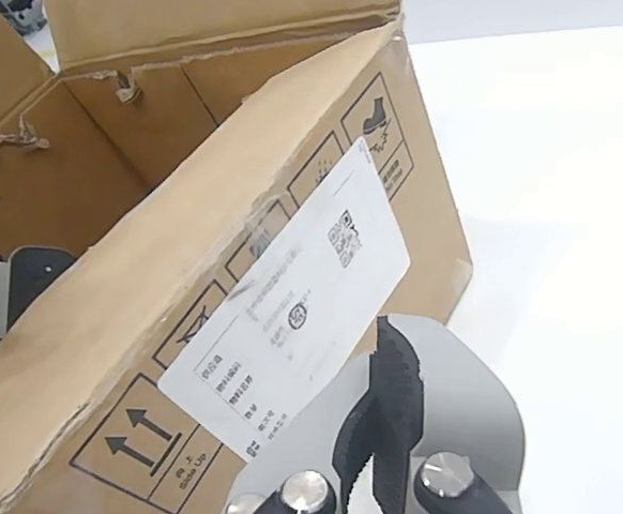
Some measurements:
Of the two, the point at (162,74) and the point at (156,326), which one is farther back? Looks like the point at (162,74).
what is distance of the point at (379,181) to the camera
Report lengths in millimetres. Maybe 224 millimetres.
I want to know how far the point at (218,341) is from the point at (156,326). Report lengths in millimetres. Around 23 millimetres.
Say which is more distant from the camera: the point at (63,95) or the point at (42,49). The point at (42,49), I'd say.
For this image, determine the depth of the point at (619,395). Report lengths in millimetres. 231 millimetres from the camera.
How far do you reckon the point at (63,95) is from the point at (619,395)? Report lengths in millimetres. About 408 millimetres apart.
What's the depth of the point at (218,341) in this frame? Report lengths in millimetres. It's roughly 175 millimetres from the lens.
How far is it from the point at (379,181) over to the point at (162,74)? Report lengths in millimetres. Somewhere around 192 millimetres.
